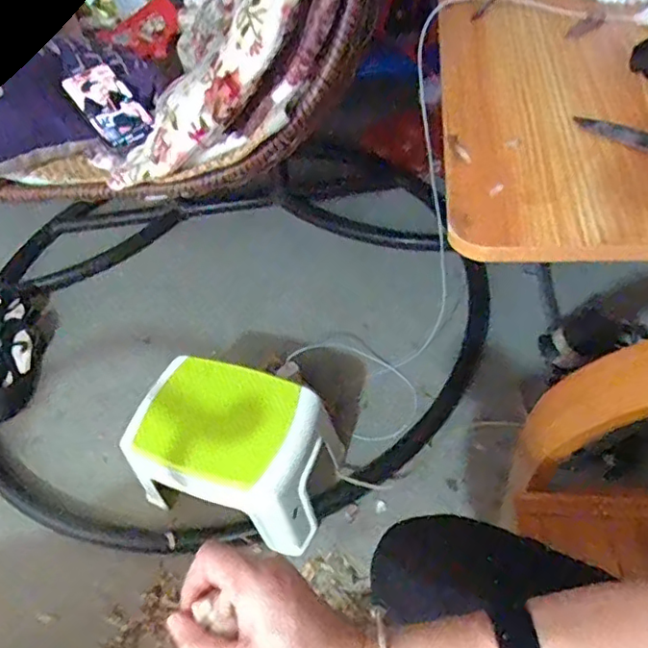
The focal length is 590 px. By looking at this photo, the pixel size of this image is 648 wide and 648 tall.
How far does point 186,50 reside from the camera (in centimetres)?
110.1

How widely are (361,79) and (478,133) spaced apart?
1.078 m

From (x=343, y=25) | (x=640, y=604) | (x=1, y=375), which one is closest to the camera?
(x=640, y=604)

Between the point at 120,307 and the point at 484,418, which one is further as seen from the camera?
the point at 120,307

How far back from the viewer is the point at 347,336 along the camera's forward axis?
1345 mm

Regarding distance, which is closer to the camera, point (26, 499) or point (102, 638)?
point (102, 638)

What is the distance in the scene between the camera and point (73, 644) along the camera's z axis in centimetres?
91.9

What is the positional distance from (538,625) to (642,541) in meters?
0.376

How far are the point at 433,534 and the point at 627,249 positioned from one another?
0.305 meters

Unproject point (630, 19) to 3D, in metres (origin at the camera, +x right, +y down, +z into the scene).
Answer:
(0.344, -0.342, 0.662)

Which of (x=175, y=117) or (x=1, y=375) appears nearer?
(x=175, y=117)

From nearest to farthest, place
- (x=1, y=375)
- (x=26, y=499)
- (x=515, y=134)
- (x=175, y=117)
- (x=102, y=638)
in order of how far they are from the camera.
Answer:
(x=515, y=134) < (x=175, y=117) < (x=102, y=638) < (x=26, y=499) < (x=1, y=375)

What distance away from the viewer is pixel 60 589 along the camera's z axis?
97.4 centimetres

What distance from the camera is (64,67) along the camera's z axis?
85.4 cm

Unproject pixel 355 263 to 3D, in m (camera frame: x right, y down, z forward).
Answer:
(0.077, -0.148, 1.452)

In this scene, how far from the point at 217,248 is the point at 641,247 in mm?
1151

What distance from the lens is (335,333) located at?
53.34 inches

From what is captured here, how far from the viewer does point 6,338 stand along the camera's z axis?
1.284 meters

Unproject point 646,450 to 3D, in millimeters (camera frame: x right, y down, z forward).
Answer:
(352, 138, 645)

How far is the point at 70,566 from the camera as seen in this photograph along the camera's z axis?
39.15 inches

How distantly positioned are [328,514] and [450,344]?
441 mm

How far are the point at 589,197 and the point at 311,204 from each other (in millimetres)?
1165

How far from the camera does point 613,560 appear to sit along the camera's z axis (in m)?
0.626
